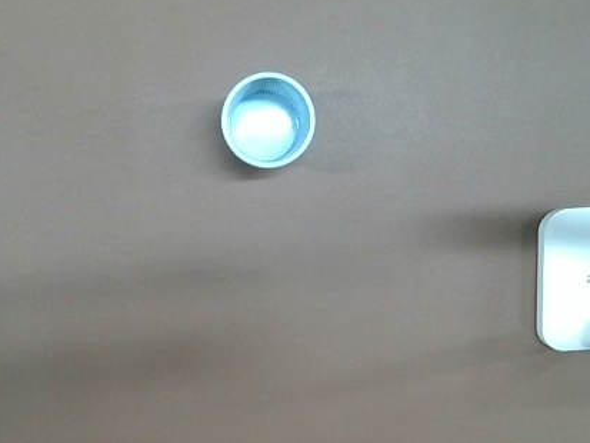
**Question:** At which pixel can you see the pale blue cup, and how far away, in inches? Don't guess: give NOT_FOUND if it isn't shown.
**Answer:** column 267, row 120, 24.5 in

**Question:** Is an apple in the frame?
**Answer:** No

